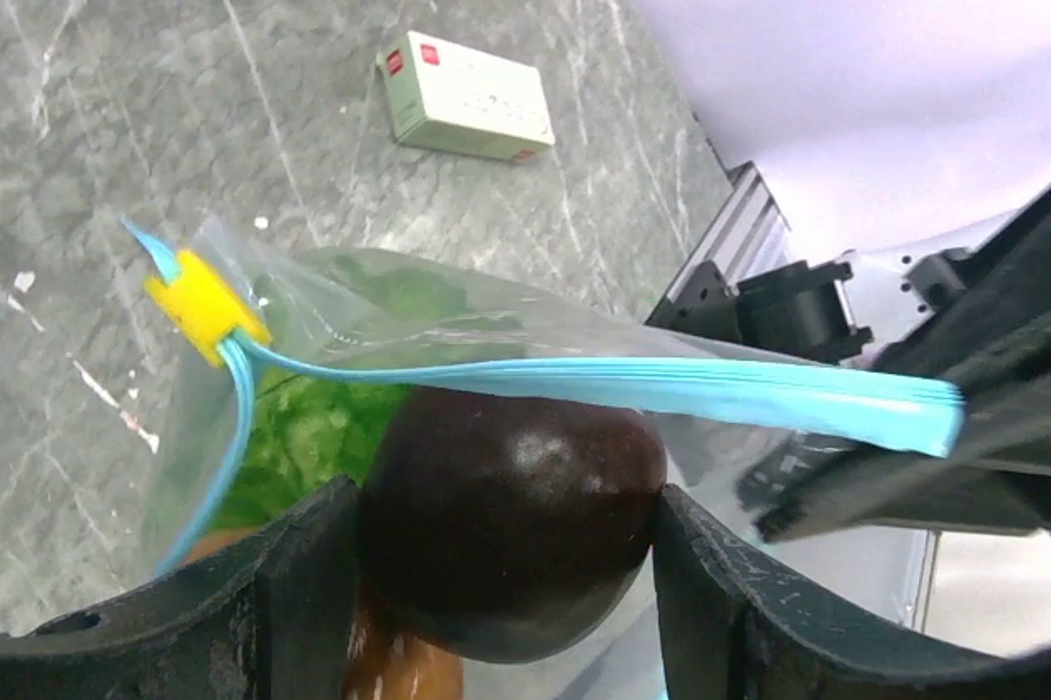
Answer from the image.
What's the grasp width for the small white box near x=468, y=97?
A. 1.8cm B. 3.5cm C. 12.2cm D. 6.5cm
D
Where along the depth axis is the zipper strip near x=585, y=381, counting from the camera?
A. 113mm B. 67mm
A
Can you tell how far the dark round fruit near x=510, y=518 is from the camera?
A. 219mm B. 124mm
B
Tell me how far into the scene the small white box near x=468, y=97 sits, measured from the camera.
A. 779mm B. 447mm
B
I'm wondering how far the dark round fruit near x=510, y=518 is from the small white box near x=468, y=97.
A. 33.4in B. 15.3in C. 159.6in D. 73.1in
B
